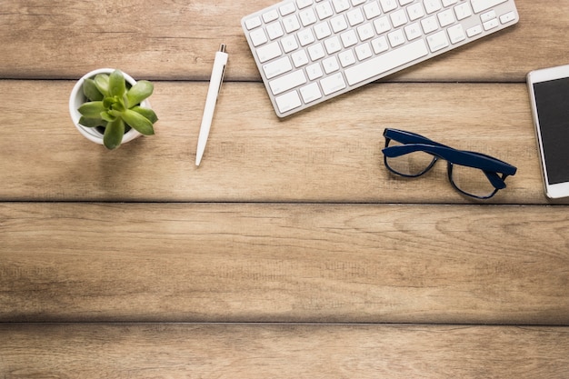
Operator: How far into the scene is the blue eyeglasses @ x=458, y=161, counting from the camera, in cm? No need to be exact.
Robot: About 87 centimeters.
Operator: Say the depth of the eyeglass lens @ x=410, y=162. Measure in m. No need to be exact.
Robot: About 0.90 meters.
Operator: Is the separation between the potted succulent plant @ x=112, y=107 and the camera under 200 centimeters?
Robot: Yes.
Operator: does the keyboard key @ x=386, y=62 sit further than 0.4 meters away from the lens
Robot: Yes.
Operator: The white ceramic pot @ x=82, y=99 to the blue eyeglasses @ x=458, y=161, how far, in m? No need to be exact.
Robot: About 0.39 meters.
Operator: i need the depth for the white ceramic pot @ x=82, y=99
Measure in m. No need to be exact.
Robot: About 0.83 meters.
